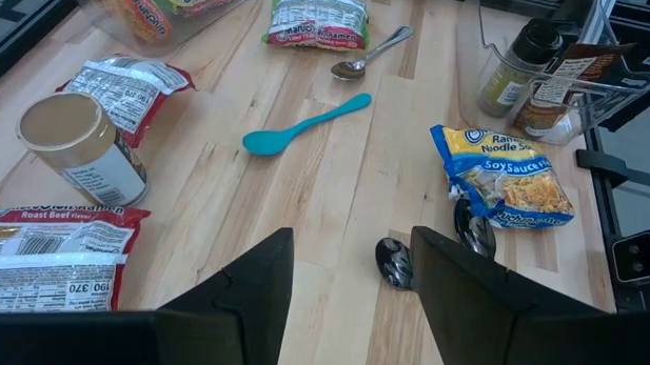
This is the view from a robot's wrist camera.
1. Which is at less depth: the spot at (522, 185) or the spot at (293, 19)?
spot at (522, 185)
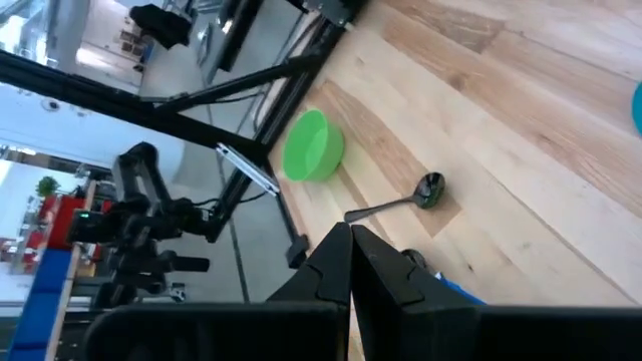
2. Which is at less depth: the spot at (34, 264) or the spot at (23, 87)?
spot at (23, 87)
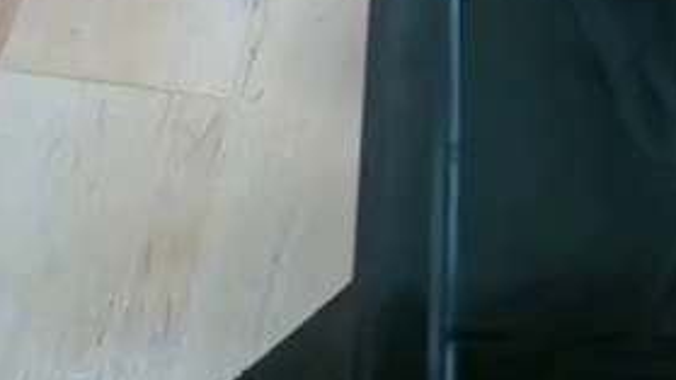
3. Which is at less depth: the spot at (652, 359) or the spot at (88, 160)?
spot at (652, 359)
